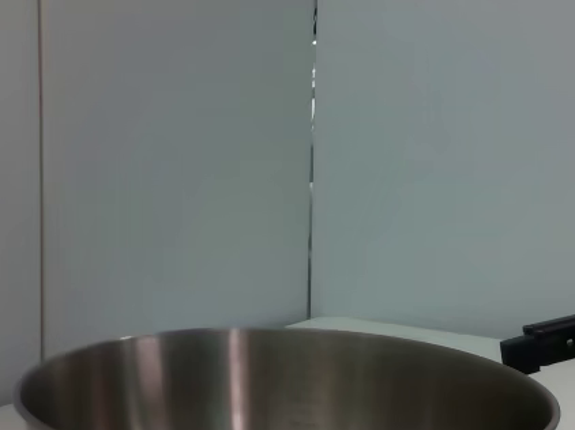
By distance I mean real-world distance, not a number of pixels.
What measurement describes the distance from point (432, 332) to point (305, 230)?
0.589 ft

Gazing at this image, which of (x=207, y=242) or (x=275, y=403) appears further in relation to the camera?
(x=207, y=242)

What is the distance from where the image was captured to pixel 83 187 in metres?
0.657

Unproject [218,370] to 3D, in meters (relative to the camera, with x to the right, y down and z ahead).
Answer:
(-0.036, 0.081, 0.429)

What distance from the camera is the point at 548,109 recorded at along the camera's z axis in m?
0.822

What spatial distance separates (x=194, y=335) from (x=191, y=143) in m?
0.362

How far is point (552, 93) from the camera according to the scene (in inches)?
32.25

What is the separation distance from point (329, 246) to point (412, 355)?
1.727 feet

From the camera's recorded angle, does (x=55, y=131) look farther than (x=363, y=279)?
No

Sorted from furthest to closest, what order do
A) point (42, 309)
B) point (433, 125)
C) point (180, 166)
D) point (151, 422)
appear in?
point (433, 125) > point (180, 166) > point (42, 309) > point (151, 422)

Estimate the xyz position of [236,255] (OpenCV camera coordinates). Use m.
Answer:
(-0.051, 0.041, 0.833)

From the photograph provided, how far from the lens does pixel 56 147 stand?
632 millimetres

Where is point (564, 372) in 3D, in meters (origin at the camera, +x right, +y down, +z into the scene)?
(0.237, 0.136, 0.736)

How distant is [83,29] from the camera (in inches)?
25.52

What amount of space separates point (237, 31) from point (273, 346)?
1.489 feet

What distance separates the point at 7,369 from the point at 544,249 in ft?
1.692

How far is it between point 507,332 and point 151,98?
0.424 metres

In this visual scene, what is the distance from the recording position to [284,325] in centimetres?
91.3

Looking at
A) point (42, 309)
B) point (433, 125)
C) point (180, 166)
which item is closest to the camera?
point (42, 309)

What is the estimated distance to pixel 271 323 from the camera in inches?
35.15

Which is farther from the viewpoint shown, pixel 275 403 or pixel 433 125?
pixel 433 125

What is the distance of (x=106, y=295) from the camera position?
26.98 inches

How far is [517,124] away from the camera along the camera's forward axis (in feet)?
2.743
